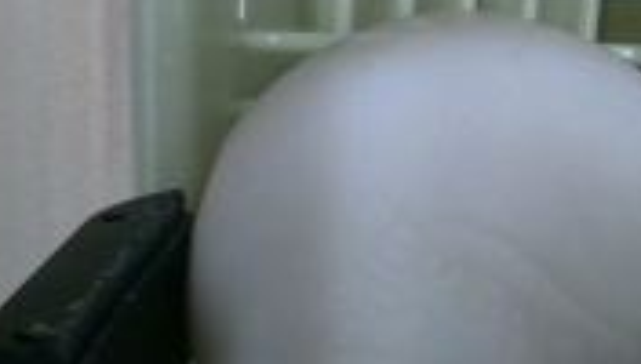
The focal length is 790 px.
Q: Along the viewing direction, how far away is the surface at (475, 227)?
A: 7 centimetres
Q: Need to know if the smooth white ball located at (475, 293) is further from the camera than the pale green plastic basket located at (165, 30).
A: no
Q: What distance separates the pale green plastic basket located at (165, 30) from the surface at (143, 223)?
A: 3 centimetres
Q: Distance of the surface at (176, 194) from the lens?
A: 10 centimetres
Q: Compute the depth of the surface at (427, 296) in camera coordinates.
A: 7 centimetres
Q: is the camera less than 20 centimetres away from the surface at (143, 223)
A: yes
